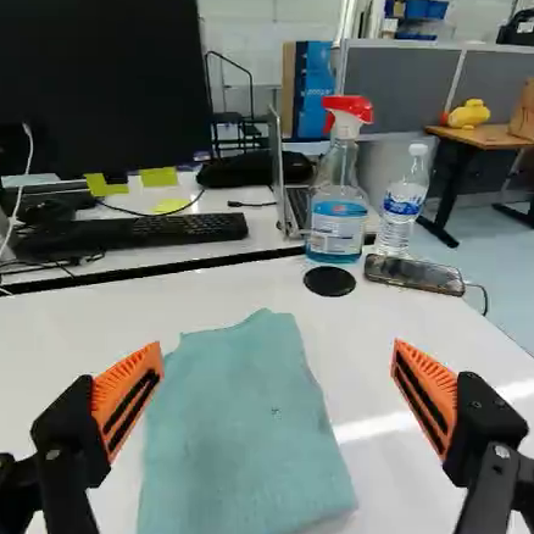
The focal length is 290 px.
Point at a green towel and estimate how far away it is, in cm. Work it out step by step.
Position in the image: (244, 468)
Opposite edges: (144, 471), (325, 410)
Size in pixels = √((325 - 144)² + (471 - 410)²) = 191 px
True size ≈ 17.8 cm
Depth = focal length · true size / size in pixels = 290 · 17.8 / 191 = 27.0 cm
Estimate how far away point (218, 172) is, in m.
0.856
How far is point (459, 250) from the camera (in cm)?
202.1
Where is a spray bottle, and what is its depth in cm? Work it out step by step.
Position in the image: (339, 201)
Opposite edges: (333, 262), (351, 96)
Size in pixels = √((351 - 333)² + (262 - 96)²) = 167 px
True size ≈ 25.9 cm
Depth = focal length · true size / size in pixels = 290 · 25.9 / 167 = 45.0 cm
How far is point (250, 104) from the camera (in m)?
4.996
